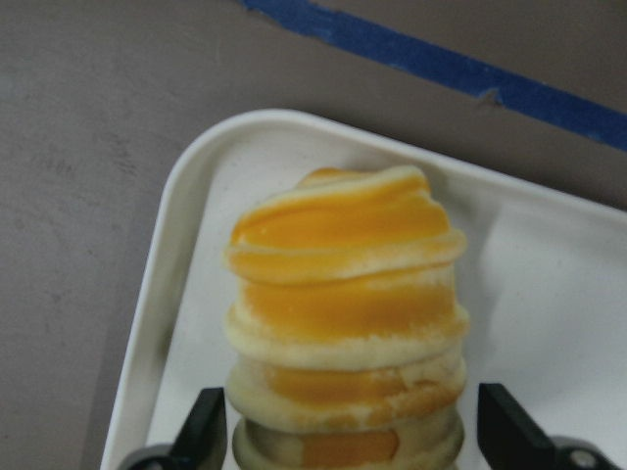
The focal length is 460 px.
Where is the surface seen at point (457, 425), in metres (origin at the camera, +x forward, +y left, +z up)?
(0.122, -0.038, -0.051)

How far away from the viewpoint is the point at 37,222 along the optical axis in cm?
14.9

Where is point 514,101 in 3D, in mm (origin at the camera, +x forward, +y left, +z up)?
(135, -59, 40)

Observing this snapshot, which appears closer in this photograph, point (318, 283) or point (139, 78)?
point (318, 283)

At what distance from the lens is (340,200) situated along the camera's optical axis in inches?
4.40

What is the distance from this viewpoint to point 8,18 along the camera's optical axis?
0.14 m

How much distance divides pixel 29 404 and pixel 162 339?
0.06 metres

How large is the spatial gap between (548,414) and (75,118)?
7.12 inches

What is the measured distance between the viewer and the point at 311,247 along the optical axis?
108 mm

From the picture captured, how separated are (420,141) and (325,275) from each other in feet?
0.19

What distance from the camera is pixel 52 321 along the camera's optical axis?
0.511ft

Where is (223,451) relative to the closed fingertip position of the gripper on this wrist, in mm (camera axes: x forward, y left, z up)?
(-34, 37, -3)

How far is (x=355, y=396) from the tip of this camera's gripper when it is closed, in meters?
0.06

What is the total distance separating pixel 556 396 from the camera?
15.1 centimetres

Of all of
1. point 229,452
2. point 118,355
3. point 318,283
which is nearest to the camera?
point 318,283

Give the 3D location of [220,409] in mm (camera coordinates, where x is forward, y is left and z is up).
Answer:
(132, 27, -51)

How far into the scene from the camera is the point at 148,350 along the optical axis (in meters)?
0.15

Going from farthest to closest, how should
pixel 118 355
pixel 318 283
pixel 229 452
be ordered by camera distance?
pixel 118 355 → pixel 229 452 → pixel 318 283

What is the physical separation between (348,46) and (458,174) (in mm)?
50

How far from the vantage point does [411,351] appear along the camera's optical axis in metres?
0.11

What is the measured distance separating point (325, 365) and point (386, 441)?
2.5cm

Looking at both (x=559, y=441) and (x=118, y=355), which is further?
(x=118, y=355)

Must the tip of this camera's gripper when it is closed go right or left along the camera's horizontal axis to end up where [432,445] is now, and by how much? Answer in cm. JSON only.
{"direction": "right", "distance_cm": 1.8}

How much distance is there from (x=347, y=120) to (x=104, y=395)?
12.6 cm

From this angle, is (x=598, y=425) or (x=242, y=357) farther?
(x=598, y=425)

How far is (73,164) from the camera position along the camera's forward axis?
14.4 cm
